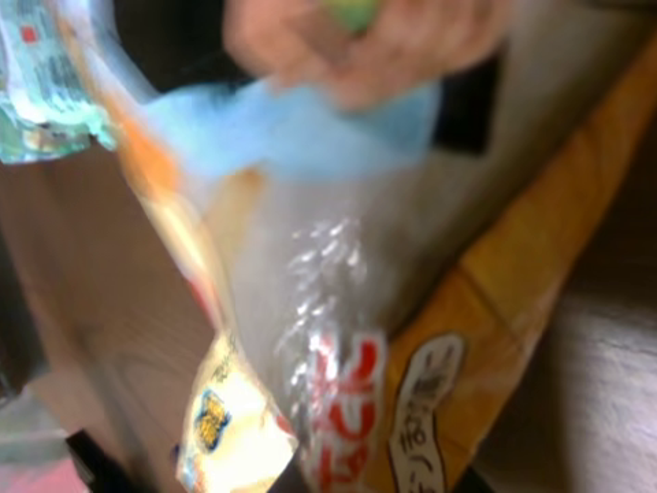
lens-to-surface at <641, 121> distance: 73 mm
camera range to the surface at <21, 28>: 174 mm
the surface at <327, 425> distance from the surface at <427, 463>: 16 mm
viewer distance to the surface at <427, 463>: 57 mm
the surface at <327, 425> depth: 67 mm
the surface at <643, 455> observed depth: 91 mm
